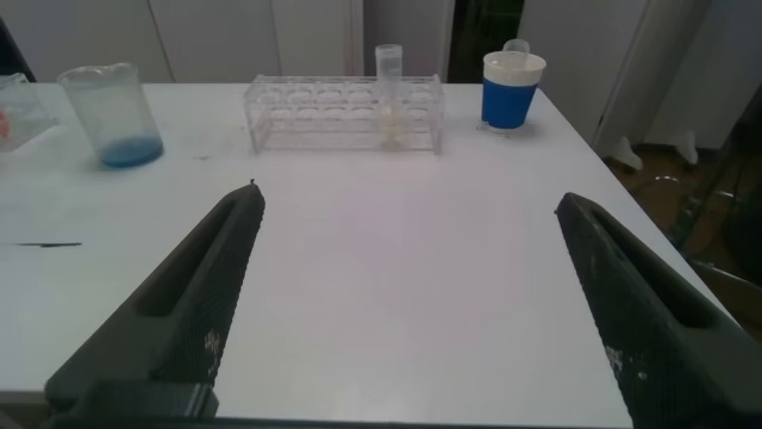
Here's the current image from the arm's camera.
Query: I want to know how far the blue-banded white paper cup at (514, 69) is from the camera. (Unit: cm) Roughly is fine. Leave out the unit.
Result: 47
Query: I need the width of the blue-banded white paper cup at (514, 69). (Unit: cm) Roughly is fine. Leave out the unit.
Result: 6
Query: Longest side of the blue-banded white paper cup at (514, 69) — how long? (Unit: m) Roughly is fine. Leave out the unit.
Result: 0.10
